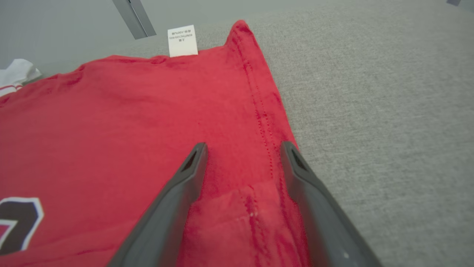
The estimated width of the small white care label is 0.026 m.
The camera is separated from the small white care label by 0.173 m.
